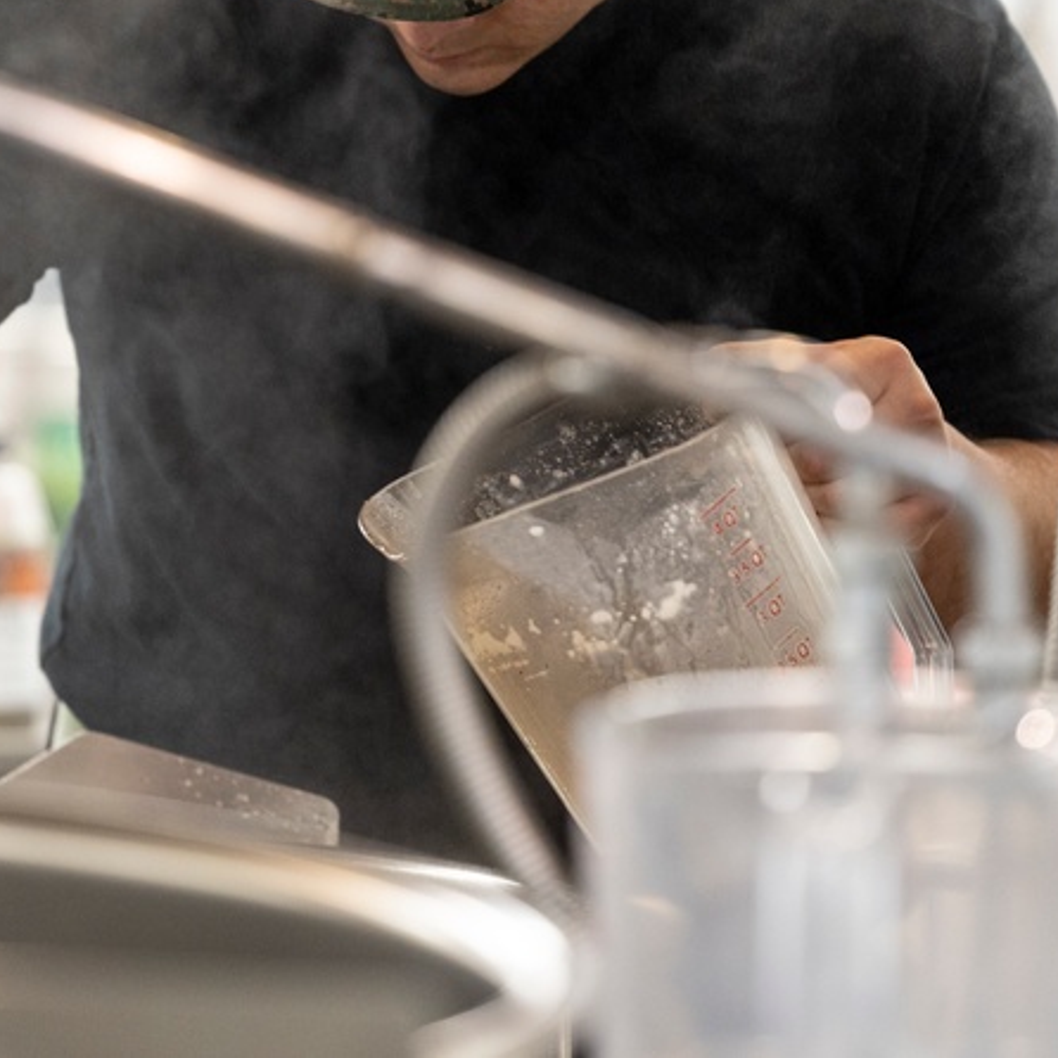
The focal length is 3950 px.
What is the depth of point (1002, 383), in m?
1.90
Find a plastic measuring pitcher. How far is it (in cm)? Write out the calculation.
Pixel: (634, 568)
Opposite edges: (373, 544), (914, 582)
Size in pixels = √((914 − 373)² + (582 − 544)²) = 542 px
Actual size ≈ 20.1 cm
Distance from the camera = focal length × actual size / size in pixels = 3950 × 20.1 / 542 = 146.5 cm
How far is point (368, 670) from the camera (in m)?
1.91
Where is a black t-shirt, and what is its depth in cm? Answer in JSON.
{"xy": [558, 174], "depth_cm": 189.9}
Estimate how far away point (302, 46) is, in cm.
191.5
